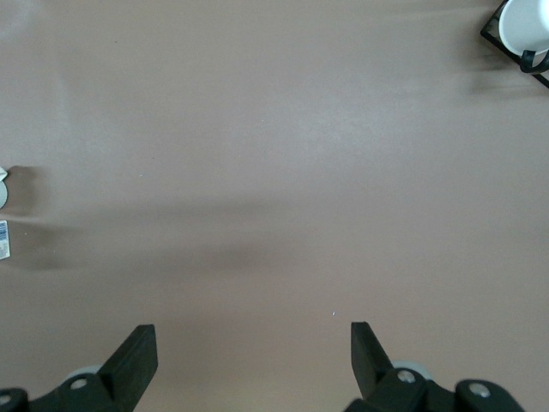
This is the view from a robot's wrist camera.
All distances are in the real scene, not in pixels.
how far is it point [423, 91] to point [8, 230]
Answer:
798 mm
Is point [445, 28] less than 360 mm away from where the picture was taken?
Answer:
No
How far does point [323, 392] sit from point [456, 388]?
Answer:
641 mm
Compute the depth of point [456, 388] in camera coordinates.
Answer:
100 mm
depth of point [10, 198]
Answer:
613 mm
If I'm looking through this camera, how far away is point [323, 392]?
Answer:
658 mm
What's the depth of point [274, 191] in this frame?
Answer:
595 mm
